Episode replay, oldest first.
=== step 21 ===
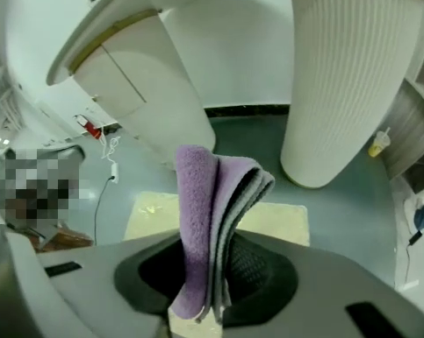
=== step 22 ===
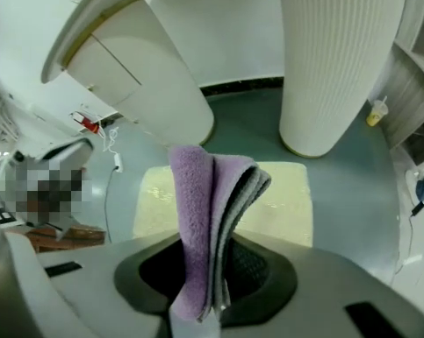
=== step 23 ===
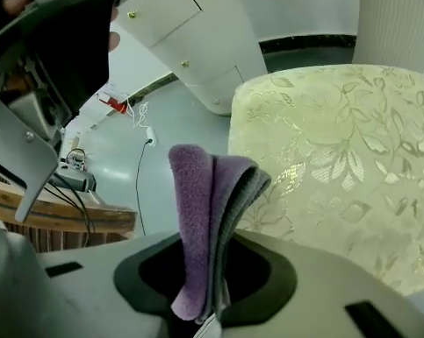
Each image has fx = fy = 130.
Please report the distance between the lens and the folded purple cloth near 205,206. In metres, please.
The range from the camera to the folded purple cloth near 205,206 is 0.078 m.
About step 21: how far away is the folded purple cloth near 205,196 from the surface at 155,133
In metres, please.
Measured in 3D, the distance from the surface at 155,133 to the folded purple cloth near 205,196 is 0.504 m.
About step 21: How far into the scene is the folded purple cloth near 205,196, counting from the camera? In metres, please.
From the look of it, the folded purple cloth near 205,196 is 0.078 m from the camera.
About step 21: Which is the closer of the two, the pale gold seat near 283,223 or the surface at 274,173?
When the pale gold seat near 283,223 and the surface at 274,173 are compared by distance to the camera, the closer is the pale gold seat near 283,223.
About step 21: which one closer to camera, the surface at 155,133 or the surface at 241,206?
Comparing the surface at 155,133 with the surface at 241,206, the nearer to the camera is the surface at 241,206.
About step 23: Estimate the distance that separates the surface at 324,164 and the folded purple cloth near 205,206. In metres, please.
The estimated distance from the folded purple cloth near 205,206 to the surface at 324,164 is 0.099 m.
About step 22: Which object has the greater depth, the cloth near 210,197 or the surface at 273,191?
Of the pair the cloth near 210,197 and the surface at 273,191, the one farther out is the surface at 273,191.
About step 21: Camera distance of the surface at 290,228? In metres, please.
Seen from the camera, the surface at 290,228 lies at a depth of 0.166 m.
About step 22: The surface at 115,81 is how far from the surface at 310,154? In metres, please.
The distance from the surface at 310,154 to the surface at 115,81 is 0.813 m.
